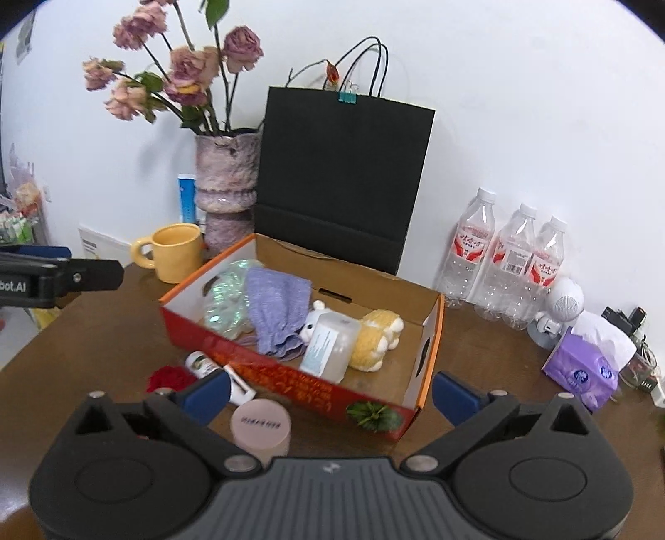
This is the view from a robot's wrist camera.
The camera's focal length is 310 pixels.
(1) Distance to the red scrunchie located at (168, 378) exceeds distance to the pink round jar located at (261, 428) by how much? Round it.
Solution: Subtracting the depth of the pink round jar located at (261, 428) from that of the red scrunchie located at (168, 378) gives 2 inches.
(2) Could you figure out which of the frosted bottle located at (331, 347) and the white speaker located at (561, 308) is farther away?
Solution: Of the two, the frosted bottle located at (331, 347) and the white speaker located at (561, 308), the farther is the white speaker.
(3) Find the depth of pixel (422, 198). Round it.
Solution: From the lens, pixel (422, 198) is about 21 inches away.
